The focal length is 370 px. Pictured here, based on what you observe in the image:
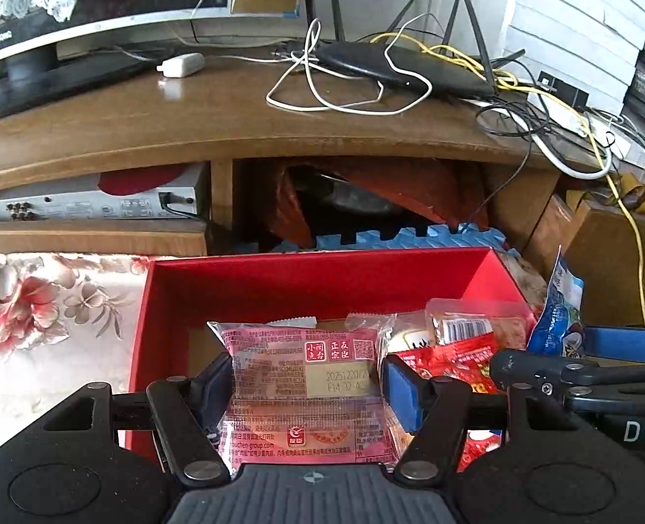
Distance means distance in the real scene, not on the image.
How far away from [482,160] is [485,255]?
0.101m

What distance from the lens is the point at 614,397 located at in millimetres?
79

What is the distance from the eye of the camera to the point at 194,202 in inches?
13.44

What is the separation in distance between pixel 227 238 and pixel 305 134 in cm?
13.9

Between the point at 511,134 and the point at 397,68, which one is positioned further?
the point at 397,68

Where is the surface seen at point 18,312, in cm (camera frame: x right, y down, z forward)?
(-29.6, 4.6, 26.5)

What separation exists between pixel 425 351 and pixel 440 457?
0.578ft

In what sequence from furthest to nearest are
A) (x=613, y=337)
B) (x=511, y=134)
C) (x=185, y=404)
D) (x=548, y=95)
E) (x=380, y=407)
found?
(x=548, y=95), (x=511, y=134), (x=613, y=337), (x=380, y=407), (x=185, y=404)

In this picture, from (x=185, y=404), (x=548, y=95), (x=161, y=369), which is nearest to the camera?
(x=185, y=404)

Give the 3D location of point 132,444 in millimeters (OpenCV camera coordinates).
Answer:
(-96, 91, 151)

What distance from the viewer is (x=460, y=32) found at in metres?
0.494

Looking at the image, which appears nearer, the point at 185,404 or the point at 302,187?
the point at 185,404

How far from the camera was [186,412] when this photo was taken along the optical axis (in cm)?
7.9

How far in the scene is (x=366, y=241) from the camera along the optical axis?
1.347 ft

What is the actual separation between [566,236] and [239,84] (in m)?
0.437

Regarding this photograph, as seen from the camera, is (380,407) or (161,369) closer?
(380,407)

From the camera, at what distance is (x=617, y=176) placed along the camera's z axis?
0.369 meters

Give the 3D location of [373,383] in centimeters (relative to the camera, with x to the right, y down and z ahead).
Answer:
(2.0, 4.6, 13.4)

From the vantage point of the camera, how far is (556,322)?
0.478 ft

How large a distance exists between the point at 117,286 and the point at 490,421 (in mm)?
329

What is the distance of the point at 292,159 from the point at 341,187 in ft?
0.267

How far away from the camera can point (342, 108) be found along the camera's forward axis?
0.308 metres

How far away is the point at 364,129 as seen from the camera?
1.008 ft
